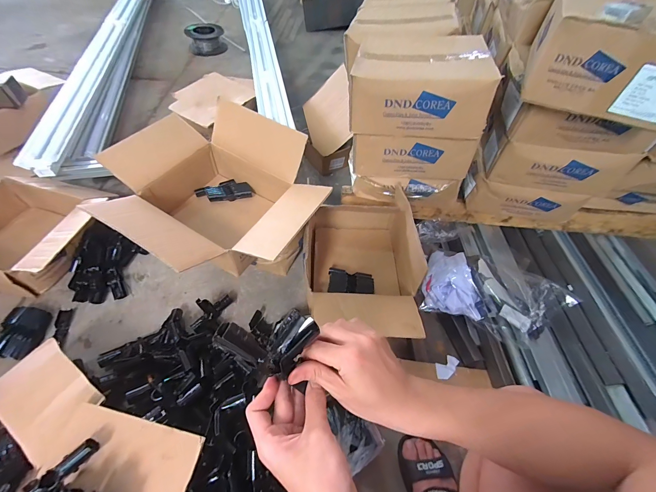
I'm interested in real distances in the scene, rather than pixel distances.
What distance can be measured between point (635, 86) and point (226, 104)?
882 mm

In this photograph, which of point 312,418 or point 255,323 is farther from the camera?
point 255,323

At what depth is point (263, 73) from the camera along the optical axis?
4.287ft

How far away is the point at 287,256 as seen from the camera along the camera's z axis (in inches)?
35.19

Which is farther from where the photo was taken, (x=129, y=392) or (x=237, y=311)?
(x=237, y=311)

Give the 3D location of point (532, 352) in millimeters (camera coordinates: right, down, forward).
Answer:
(521, 272, 745)

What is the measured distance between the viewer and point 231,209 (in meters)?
0.921

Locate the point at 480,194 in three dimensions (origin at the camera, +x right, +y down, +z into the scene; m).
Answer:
(0.449, -0.151, 0.862)

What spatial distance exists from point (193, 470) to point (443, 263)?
0.755 metres

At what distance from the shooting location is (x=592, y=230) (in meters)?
0.989

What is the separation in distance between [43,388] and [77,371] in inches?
2.15

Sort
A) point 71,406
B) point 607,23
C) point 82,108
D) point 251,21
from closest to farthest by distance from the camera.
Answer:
point 607,23 < point 71,406 < point 82,108 < point 251,21

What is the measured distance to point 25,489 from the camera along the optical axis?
0.510 meters

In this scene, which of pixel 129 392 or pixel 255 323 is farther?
pixel 255 323

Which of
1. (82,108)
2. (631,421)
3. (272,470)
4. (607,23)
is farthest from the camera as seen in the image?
(82,108)

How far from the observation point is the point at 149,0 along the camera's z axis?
205.4cm

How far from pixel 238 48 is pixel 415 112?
1.724 metres

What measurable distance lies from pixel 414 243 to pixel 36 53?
7.649 ft

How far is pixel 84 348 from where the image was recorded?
0.783 metres

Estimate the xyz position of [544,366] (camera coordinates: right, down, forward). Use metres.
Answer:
(0.542, 0.301, 0.731)

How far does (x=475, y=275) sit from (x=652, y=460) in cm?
56.0

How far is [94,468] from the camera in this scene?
51.8cm

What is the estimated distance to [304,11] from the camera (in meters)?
2.111
